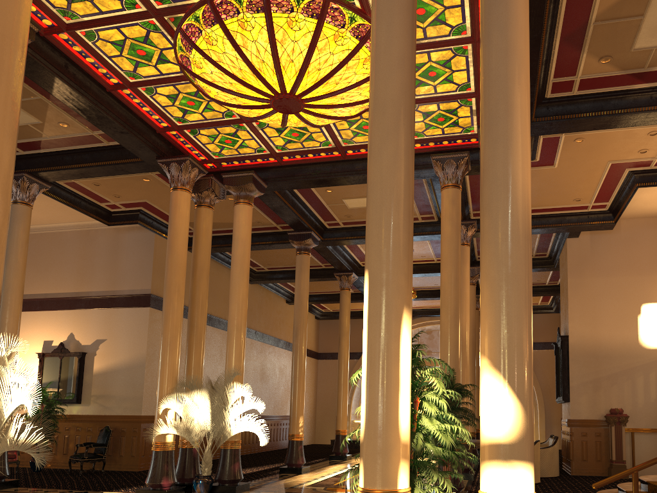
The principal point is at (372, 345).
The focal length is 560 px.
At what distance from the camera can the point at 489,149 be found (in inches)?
152

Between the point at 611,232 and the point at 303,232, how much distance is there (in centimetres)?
771

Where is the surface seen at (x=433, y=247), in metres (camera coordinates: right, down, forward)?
(1.72, -2.84, 16.08)

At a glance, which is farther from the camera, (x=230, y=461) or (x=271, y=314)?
(x=271, y=314)

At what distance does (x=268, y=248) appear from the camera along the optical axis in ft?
50.2

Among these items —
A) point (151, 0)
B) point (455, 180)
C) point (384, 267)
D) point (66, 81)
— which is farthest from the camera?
point (455, 180)

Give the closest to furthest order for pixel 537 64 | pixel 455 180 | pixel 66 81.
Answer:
pixel 537 64 < pixel 66 81 < pixel 455 180

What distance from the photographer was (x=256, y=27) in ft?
21.3

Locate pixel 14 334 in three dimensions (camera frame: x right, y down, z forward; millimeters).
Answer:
(-6706, -209, 10444)

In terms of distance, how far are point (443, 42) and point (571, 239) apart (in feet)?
27.0

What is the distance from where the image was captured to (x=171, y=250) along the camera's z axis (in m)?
9.78

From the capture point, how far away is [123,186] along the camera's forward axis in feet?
39.2

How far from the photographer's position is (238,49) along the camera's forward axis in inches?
265

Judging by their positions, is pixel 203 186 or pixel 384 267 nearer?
pixel 384 267

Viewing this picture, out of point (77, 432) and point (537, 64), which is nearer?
point (537, 64)

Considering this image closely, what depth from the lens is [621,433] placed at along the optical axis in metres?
13.0

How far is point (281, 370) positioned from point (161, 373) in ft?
42.4

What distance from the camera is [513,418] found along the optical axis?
3.58 m

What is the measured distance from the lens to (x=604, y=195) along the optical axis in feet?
40.0

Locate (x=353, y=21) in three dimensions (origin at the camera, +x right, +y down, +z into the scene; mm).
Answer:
(-282, -3843, 6611)

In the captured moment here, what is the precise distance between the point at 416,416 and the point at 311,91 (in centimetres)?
495

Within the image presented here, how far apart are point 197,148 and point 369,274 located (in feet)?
24.6

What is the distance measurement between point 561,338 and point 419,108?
7.45m
